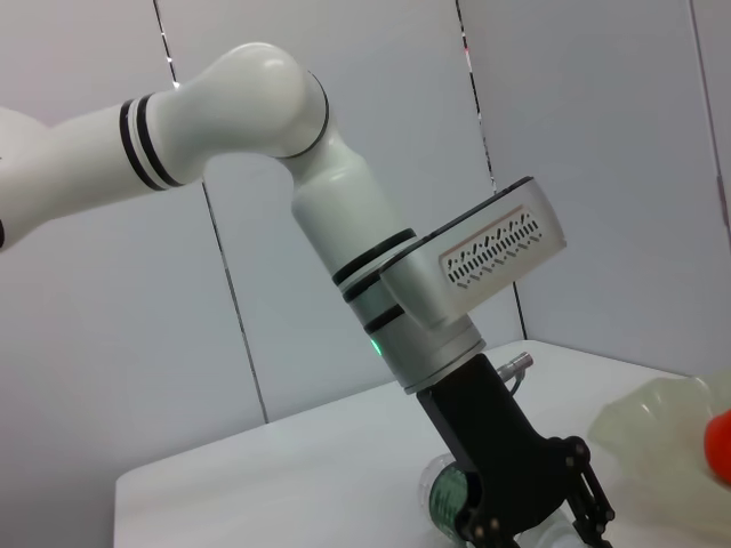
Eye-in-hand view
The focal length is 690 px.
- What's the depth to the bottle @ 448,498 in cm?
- ~50 centimetres.
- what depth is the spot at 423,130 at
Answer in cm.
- ~98 centimetres.
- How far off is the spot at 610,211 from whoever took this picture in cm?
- ~79 centimetres.
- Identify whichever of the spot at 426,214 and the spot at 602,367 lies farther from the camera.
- The spot at 426,214.
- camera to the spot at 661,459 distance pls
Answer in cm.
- ~55 centimetres.
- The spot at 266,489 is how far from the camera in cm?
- ~71 centimetres.
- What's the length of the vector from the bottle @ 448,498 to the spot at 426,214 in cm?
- ~55 centimetres.
